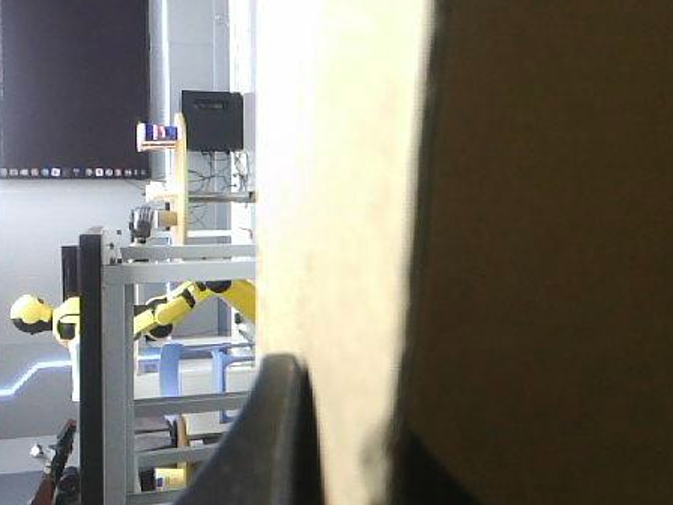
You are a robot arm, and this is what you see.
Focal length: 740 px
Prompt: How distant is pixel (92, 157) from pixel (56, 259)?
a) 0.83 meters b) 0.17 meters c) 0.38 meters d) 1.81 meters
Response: a

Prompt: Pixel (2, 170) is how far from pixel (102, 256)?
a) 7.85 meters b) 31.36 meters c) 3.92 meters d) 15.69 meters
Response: c

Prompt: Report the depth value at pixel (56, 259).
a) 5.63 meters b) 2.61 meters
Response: a

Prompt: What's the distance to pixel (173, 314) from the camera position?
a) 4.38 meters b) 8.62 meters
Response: a

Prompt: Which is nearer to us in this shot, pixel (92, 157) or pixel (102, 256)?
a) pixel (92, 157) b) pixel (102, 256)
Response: b

